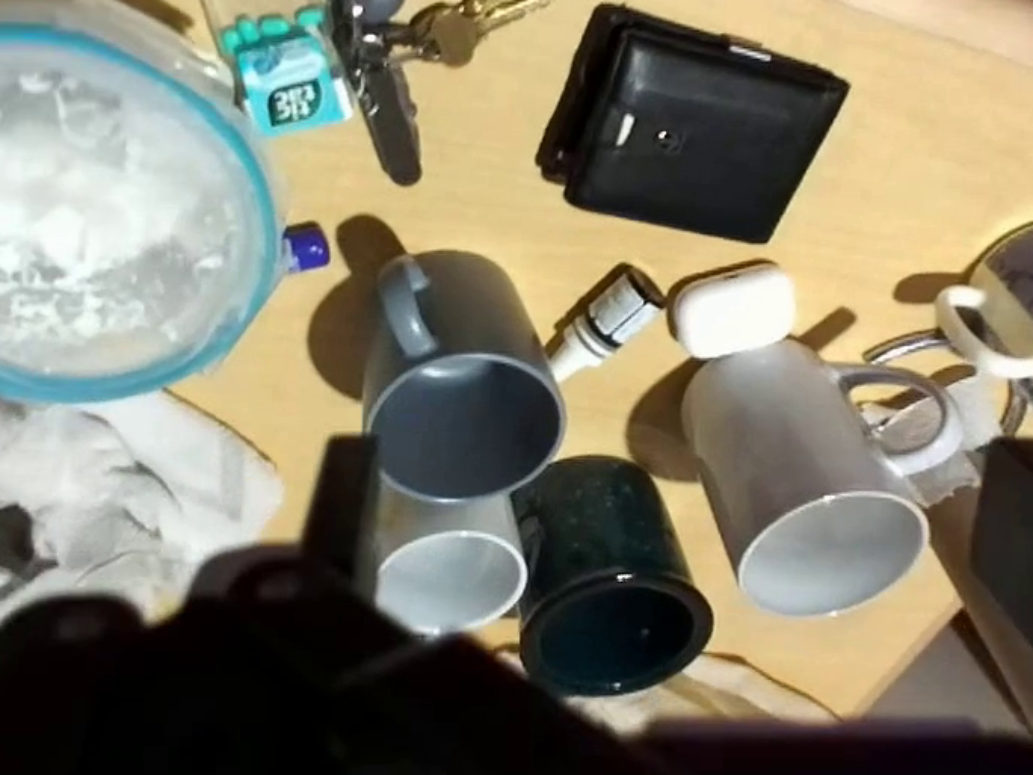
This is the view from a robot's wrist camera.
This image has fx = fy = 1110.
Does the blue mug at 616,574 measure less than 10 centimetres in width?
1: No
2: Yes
2
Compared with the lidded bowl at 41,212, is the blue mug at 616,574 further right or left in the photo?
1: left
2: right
2
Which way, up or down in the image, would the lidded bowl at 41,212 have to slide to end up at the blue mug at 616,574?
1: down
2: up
1
